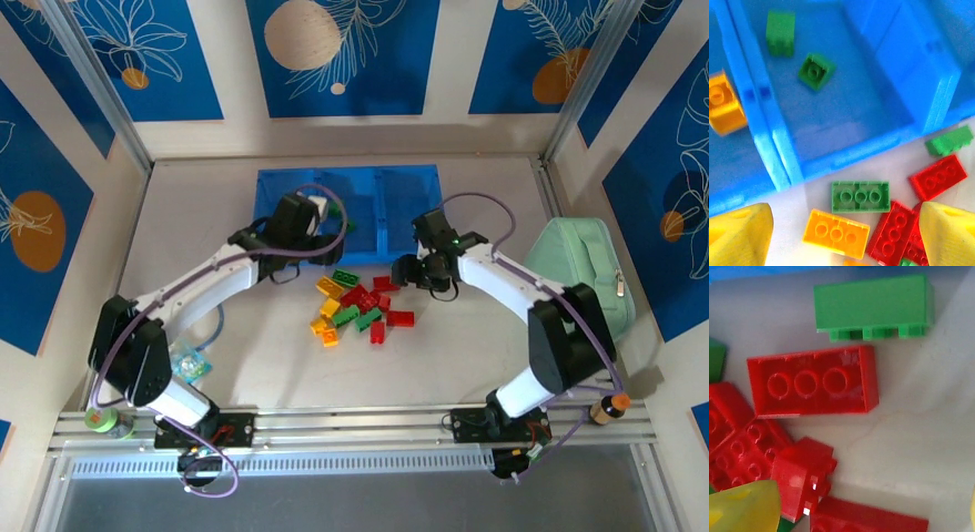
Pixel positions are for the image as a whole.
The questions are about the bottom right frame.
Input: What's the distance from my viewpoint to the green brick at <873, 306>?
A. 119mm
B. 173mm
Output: A. 119mm
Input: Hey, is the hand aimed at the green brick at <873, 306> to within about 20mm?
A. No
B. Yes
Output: A. No
